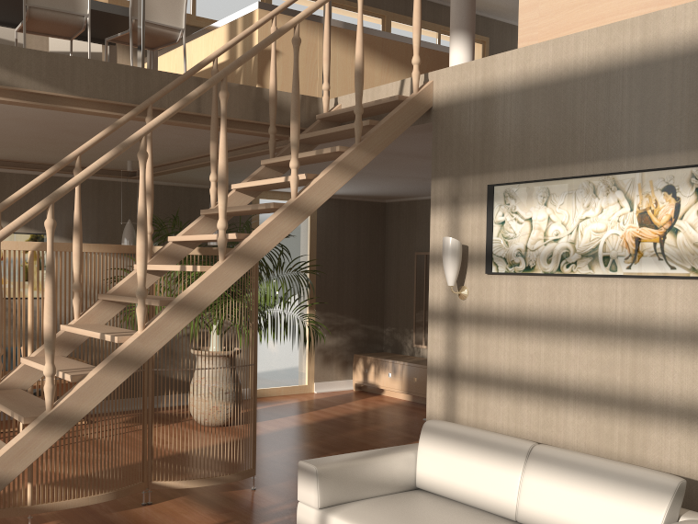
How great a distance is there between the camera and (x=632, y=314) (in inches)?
148

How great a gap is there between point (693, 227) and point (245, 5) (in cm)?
690

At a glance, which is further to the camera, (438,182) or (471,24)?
(471,24)

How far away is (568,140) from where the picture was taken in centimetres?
408

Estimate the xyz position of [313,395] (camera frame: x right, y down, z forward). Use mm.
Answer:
(-420, 1589, 9627)

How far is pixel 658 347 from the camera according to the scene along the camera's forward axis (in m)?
3.64

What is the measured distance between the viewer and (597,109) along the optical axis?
3940mm

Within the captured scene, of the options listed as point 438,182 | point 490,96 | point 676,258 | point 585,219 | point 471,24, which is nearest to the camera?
point 676,258

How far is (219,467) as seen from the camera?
6.11 meters

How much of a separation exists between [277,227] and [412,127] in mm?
1296

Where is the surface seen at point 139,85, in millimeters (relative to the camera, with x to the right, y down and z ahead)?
(-1254, -1054, 4923)

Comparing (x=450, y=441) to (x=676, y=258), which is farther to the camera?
(x=450, y=441)

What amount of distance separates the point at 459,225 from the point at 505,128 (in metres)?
0.61

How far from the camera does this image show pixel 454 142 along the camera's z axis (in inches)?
186

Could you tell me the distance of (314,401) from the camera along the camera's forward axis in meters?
9.23

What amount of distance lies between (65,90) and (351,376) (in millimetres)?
6260

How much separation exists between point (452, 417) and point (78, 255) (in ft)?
7.60

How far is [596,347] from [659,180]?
840 millimetres

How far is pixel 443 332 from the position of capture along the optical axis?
4.77 m

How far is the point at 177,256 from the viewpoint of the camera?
16.1ft

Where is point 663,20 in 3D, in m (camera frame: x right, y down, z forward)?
(1.40, -1.07, 3.67)

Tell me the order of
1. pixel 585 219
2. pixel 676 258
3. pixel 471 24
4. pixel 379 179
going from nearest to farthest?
pixel 676 258
pixel 585 219
pixel 471 24
pixel 379 179

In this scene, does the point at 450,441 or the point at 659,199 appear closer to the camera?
the point at 659,199
